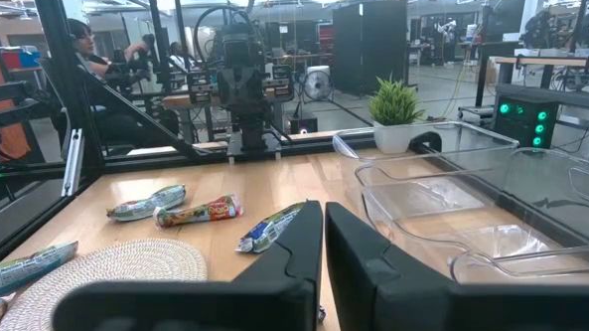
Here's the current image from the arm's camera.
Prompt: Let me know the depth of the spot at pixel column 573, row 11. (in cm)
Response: 306.1 cm.

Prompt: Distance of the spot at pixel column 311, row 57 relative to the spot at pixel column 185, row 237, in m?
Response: 4.557 m or so.

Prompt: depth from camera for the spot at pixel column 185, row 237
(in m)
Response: The depth is 0.461 m.

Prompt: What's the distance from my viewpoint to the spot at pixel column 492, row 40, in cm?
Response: Roughly 349.1 cm.

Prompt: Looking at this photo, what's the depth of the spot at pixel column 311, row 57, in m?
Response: The depth is 4.680 m.

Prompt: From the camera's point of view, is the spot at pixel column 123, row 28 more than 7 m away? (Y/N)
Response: N

